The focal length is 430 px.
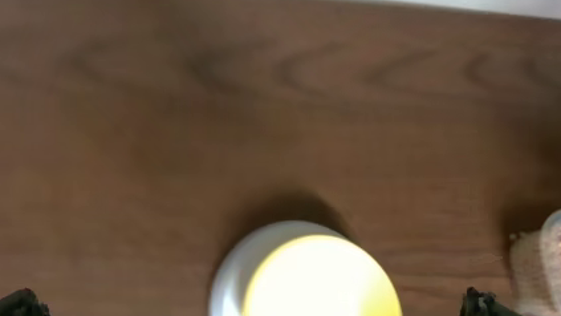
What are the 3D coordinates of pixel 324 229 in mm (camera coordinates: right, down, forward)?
(41, 67, 408)

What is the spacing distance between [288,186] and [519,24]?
1.386 feet

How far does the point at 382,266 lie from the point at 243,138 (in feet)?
0.605

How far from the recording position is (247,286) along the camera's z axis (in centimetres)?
33.0

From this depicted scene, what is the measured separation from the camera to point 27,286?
0.326 metres

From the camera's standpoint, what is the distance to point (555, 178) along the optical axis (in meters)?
0.530

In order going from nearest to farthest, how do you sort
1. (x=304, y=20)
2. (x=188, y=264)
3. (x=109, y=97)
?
(x=188, y=264)
(x=109, y=97)
(x=304, y=20)

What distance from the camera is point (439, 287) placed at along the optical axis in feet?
1.424

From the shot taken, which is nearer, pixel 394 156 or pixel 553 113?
pixel 394 156

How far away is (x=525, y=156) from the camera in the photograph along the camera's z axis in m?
0.528

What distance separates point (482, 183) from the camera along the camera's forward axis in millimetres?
494

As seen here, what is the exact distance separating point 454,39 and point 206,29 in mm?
316

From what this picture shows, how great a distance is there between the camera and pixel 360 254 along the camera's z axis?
1.059 ft

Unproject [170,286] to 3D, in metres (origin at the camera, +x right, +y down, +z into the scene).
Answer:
(-0.094, 0.109, 0.360)

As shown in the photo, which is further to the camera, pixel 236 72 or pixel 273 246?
pixel 236 72

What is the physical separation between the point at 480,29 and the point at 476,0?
0.041 metres

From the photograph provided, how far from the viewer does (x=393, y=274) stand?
424 millimetres

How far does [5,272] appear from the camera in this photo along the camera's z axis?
32.5 cm

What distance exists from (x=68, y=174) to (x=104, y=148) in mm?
38

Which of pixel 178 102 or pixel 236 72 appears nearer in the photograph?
pixel 178 102

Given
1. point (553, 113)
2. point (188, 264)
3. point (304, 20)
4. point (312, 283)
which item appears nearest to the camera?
point (312, 283)

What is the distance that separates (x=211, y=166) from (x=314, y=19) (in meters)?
0.218

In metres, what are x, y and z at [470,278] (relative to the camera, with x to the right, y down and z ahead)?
(0.194, 0.123, 0.448)
